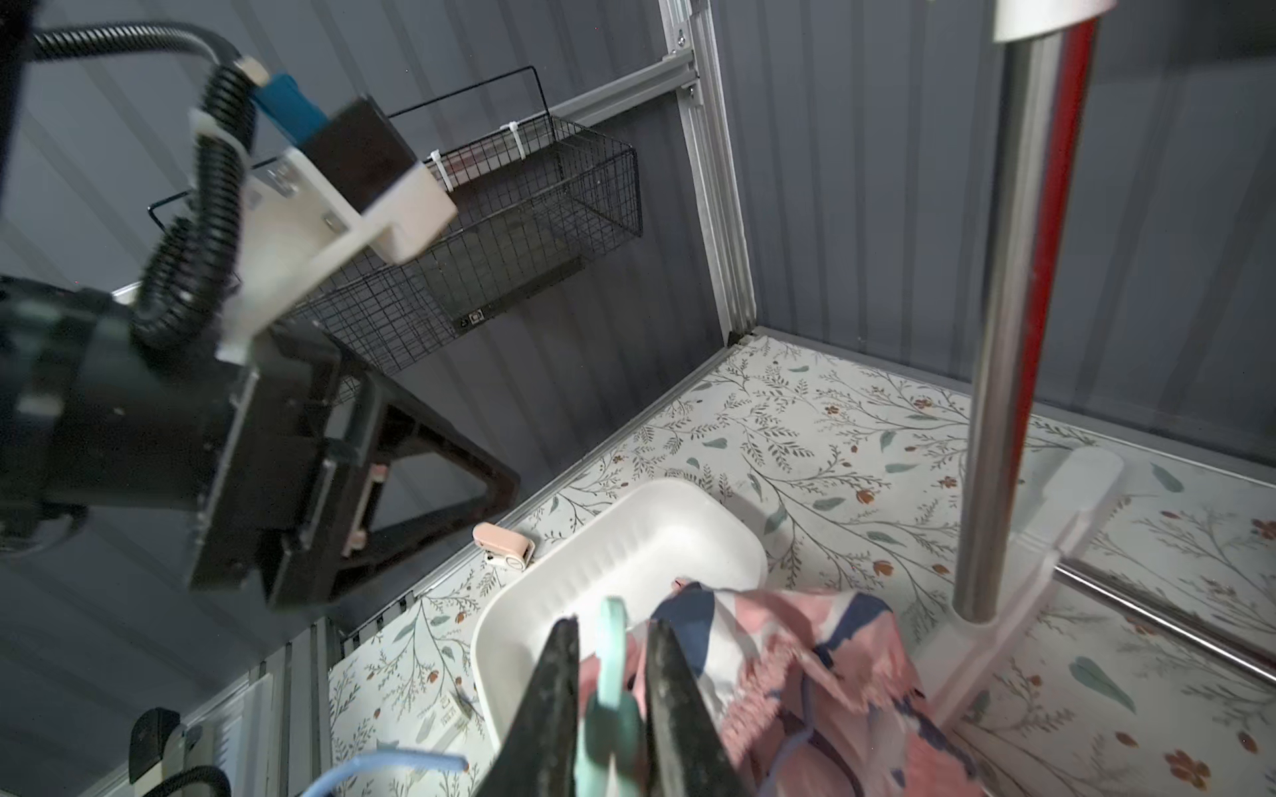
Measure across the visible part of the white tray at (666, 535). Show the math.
Actual span ≈ 24.8 cm
Edges: (475, 674), (732, 515)
Span in pixels = √((732 − 475)² + (674 − 515)²) = 302 px
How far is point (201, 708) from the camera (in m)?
0.500
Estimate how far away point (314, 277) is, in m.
0.140
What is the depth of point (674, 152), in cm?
63.0
